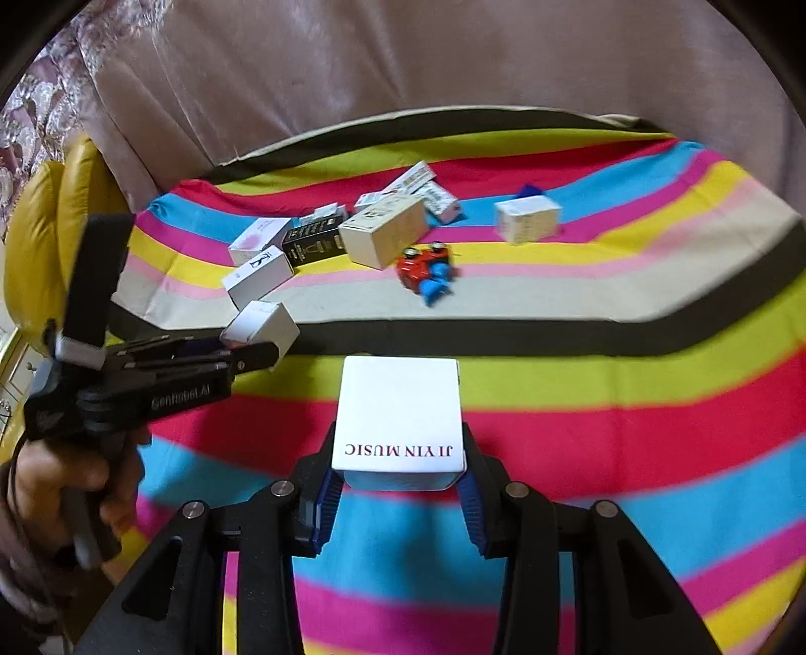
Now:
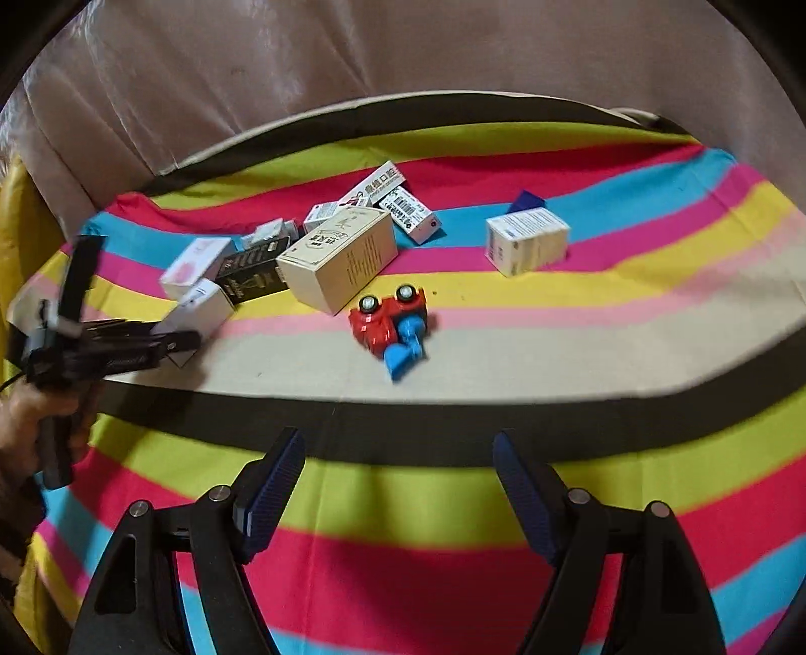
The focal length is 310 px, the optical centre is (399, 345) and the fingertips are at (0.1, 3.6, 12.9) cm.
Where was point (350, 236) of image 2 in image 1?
[395, 212]
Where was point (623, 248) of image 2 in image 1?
[605, 223]
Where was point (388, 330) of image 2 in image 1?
[425, 270]
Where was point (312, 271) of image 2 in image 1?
[368, 233]
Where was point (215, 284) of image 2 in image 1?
[280, 250]
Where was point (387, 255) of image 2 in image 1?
[421, 230]
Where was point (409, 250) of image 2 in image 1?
[437, 228]
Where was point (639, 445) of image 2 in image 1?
[614, 353]
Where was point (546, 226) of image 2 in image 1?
[542, 206]
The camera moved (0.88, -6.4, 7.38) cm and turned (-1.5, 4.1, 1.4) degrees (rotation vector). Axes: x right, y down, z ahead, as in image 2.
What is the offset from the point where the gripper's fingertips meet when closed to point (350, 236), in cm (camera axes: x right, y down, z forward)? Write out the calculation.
In image 1: (395, 212)
Lens distortion: too large to triangulate
Estimated depth ≈ 23.4 cm
Right of the camera ≈ -3.9 cm
Down from the camera ≈ -8.6 cm
From the fingertips = (right, down, depth) - fingertips = (-3.9, -8.6, 23.4) - (0.1, 3.6, 12.9) = (-4.0, -12.2, 10.5) cm
Would closing now pinch that exact spot? no
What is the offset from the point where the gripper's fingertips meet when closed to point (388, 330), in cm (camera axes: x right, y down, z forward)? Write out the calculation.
In image 1: (425, 270)
Lens distortion: small
Corrected for the turn = (425, 270) rotated by (1.5, -4.1, -1.4) degrees = (401, 261)
Parallax in y = 261 - 330 = -69 px
Pixels from centre = 261 - 345 = -84 px
Depth = (focal length * move down - pixels from centre * move ahead) / parallax = (310 * (-6.4) - (-84) * 7.38) / (-69) = (-1984 - (-619.92)) / (-69) = -1364.08 / (-69) = 19.8 cm
Right of the camera = (x - centre x) * depth / focal length = (388 - 399) * 19.8 / 310 = -0.7 cm
Down from the camera = (y - centre y) * depth / focal length = (330 - 345) * 19.8 / 310 = -1.0 cm
From the fingertips = (right, down, depth) - fingertips = (-0.7, -1.0, 19.8) - (0.1, 3.6, 12.9) = (-0.8, -4.6, 6.9) cm
Would closing now pinch that exact spot? no
